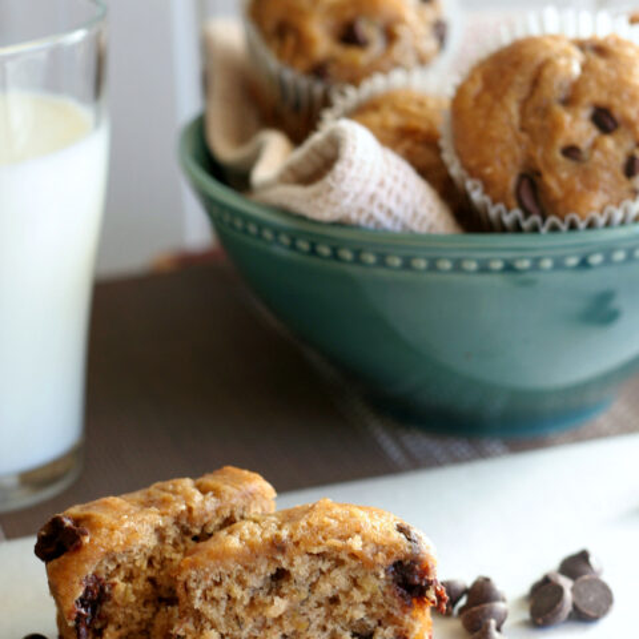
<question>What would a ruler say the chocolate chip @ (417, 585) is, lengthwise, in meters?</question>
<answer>0.017</answer>
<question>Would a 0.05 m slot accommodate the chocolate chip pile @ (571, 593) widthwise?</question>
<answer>Yep.</answer>
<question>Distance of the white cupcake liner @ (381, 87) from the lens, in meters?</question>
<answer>0.562</answer>
